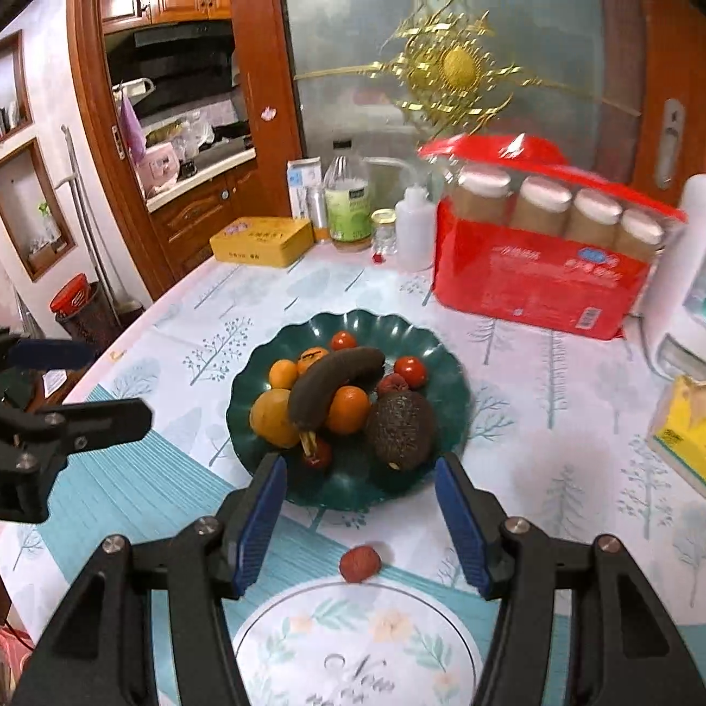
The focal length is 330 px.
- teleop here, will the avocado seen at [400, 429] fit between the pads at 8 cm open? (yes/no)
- yes
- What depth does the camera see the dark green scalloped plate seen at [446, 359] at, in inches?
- Looks like 13.4 in.
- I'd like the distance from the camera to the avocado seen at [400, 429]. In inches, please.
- Looks like 10.0 in.
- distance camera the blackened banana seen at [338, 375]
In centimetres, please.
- Looks like 29.7 cm.
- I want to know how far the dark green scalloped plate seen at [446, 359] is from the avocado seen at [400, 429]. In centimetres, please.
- Somewhere around 11.9 cm.
